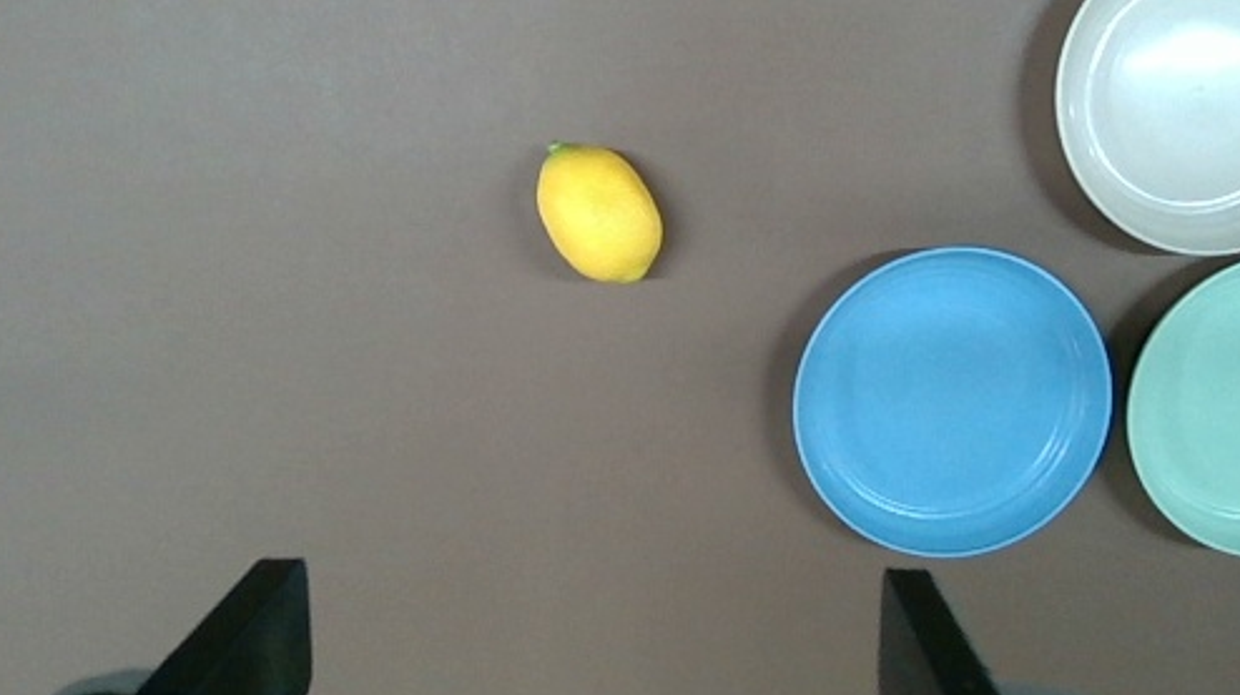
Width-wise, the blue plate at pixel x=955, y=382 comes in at 19.7cm.
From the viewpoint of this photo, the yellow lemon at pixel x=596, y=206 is 54.5cm away.
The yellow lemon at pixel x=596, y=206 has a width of 6.8cm.
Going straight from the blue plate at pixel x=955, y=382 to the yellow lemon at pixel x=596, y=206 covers 26.0cm.
